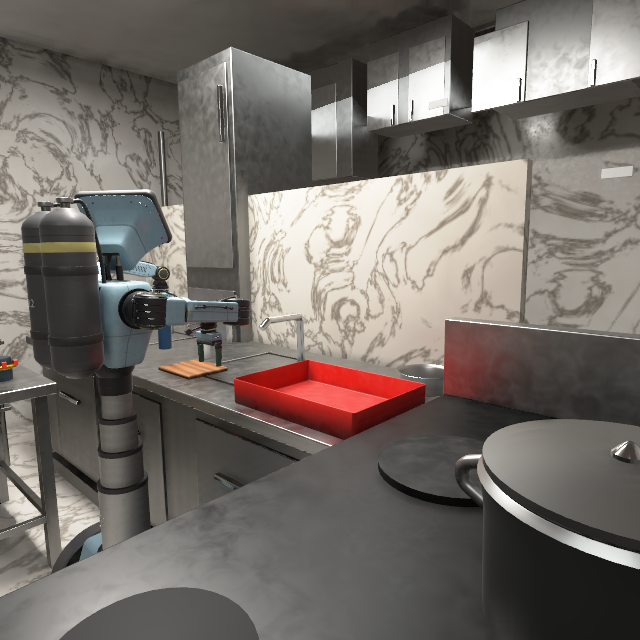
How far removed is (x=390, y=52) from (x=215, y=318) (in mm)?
2682

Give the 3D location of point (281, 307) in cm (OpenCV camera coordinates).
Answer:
(-21.2, -6.9, 264.6)

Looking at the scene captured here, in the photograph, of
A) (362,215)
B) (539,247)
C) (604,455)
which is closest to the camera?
(604,455)

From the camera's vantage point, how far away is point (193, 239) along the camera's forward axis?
298.2 centimetres

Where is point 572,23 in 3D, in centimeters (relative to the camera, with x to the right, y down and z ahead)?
(133.2, -156.4, 253.2)

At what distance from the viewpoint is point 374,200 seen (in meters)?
2.143

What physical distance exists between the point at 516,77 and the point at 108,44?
304.4cm

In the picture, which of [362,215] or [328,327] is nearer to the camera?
[362,215]

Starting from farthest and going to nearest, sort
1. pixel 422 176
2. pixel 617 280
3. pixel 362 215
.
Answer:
1. pixel 617 280
2. pixel 362 215
3. pixel 422 176

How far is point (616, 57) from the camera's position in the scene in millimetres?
2405

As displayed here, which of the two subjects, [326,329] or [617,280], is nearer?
[326,329]

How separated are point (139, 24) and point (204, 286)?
2.026 m

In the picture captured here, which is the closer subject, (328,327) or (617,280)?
(328,327)

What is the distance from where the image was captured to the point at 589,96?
8.672 feet

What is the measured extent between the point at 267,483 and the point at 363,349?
1.316 metres

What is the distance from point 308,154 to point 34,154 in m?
2.346

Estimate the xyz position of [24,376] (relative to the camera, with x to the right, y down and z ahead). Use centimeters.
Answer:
(-133.1, 25.5, 216.2)

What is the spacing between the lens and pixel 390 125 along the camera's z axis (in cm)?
337.2

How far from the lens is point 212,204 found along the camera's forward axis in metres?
2.806

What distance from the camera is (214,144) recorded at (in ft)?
8.951

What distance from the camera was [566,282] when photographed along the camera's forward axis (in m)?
3.347

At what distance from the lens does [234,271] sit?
9.050 feet

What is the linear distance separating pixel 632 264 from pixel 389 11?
2.327m
